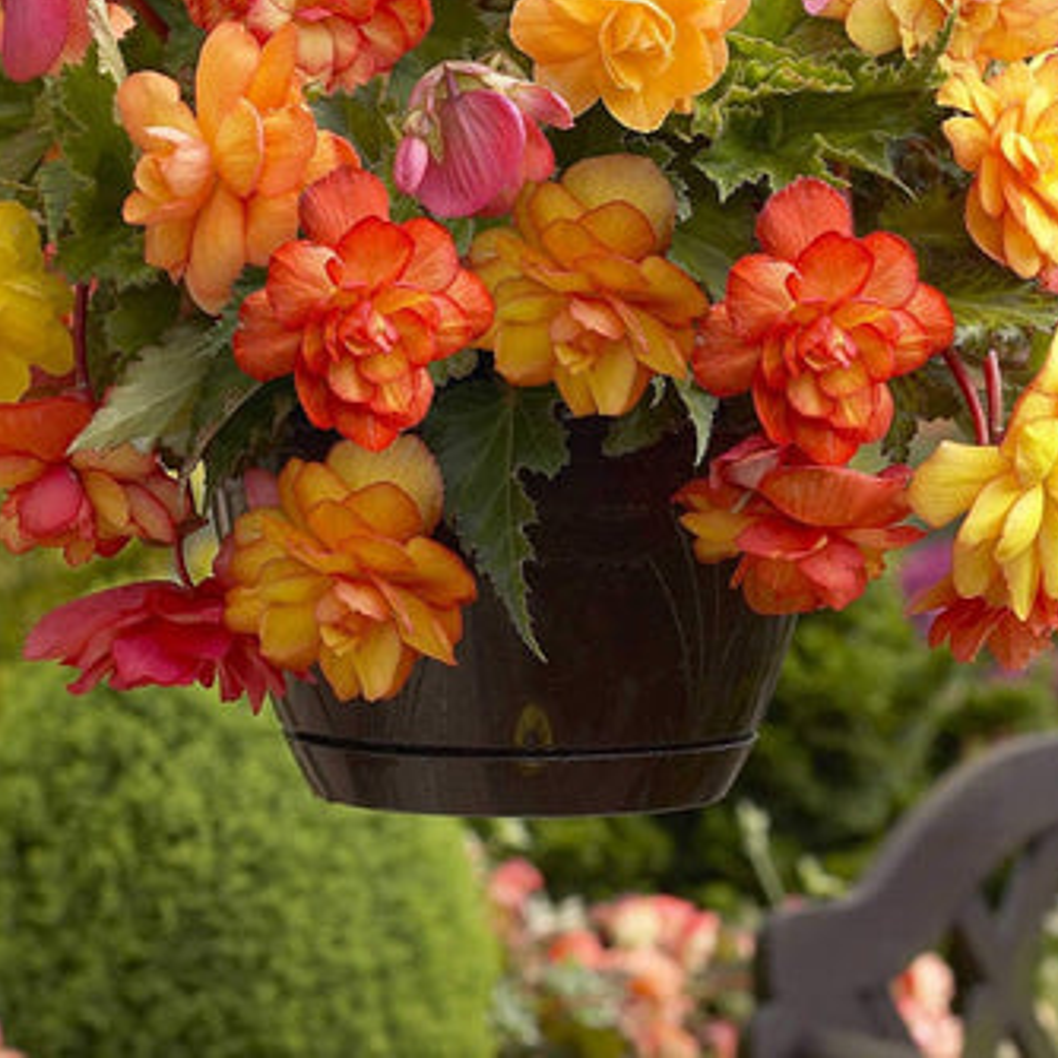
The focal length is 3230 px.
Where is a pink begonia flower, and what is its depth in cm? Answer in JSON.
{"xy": [153, 641], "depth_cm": 138.7}
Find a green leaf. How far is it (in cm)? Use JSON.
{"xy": [492, 476], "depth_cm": 139.1}
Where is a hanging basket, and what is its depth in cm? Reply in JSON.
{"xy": [590, 688], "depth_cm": 149.6}
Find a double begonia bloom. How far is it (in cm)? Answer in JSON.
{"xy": [1040, 486], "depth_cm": 136.0}
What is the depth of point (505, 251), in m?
1.369
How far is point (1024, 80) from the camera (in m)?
1.406
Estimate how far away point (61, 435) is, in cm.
140.6
